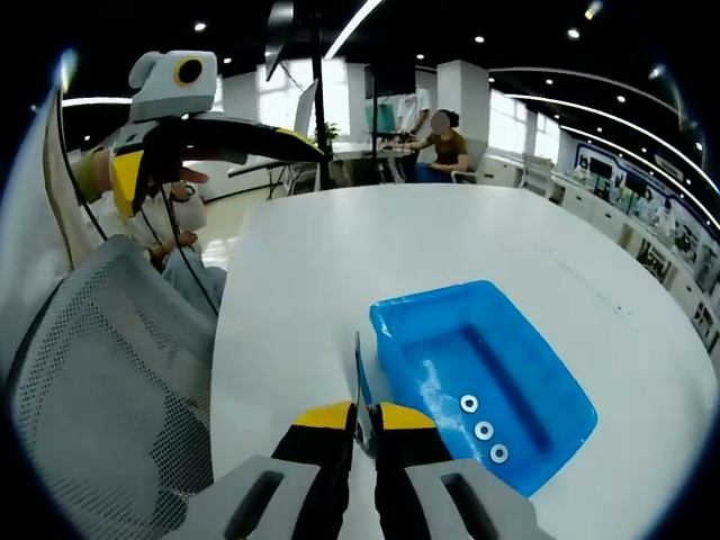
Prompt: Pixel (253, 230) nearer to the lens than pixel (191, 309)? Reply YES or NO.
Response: NO.

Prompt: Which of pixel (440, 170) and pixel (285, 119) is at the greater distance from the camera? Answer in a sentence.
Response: Measured from the camera, the farther of pixel (440, 170) and pixel (285, 119) is pixel (285, 119).

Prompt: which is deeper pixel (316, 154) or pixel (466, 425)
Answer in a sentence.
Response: Between pixel (316, 154) and pixel (466, 425), the more distant from the lens is pixel (316, 154).

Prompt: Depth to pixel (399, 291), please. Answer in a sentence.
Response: Along the camera's viewing axis, pixel (399, 291) is 27.7 cm out.

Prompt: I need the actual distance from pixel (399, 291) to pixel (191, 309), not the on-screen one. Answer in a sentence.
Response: The Euclidean distance from pixel (399, 291) to pixel (191, 309) measures 23.9 cm.

